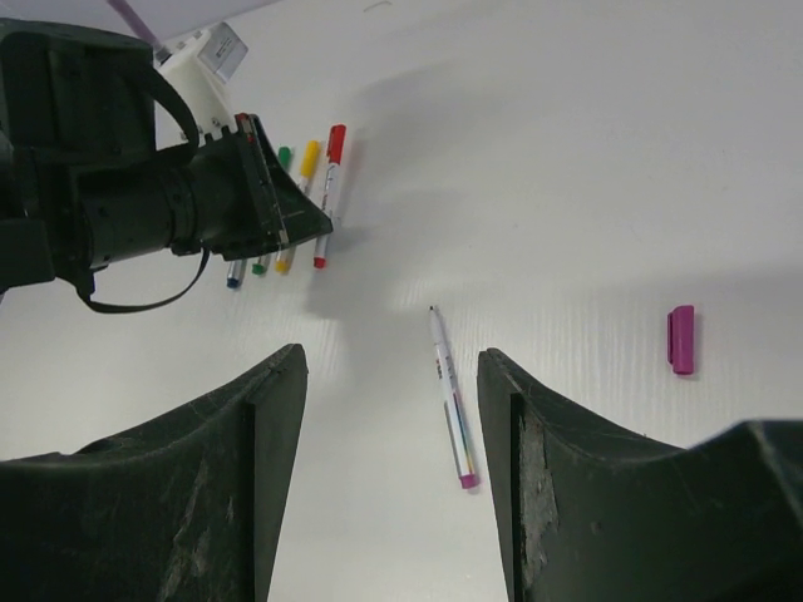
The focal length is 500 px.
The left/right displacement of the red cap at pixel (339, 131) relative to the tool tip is 6.8 cm left.
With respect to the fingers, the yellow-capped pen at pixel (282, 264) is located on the left.
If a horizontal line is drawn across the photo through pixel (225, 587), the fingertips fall above it.
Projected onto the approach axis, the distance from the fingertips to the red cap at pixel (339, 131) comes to 35.0 cm.
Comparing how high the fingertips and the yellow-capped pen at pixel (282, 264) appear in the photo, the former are lower.
